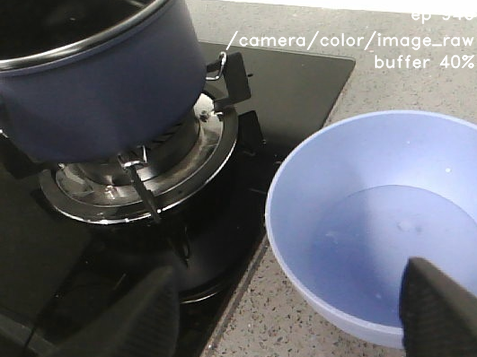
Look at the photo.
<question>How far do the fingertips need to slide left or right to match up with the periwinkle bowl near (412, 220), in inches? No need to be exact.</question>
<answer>Roughly 3 inches to the right.</answer>
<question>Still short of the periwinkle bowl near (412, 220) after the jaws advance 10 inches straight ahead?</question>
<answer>No.</answer>
